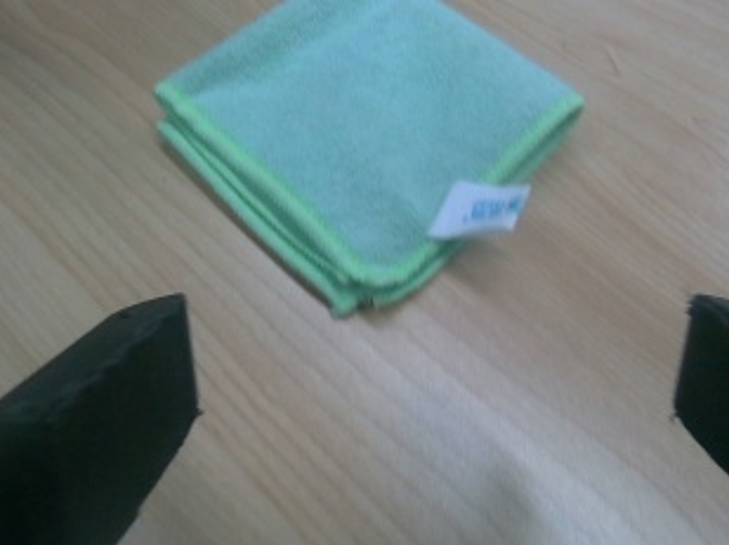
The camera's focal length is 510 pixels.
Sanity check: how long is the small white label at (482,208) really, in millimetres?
28mm
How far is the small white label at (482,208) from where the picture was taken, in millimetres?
177mm
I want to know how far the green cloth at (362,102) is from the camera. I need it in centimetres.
20.6cm
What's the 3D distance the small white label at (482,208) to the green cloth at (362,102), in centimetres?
7.0cm
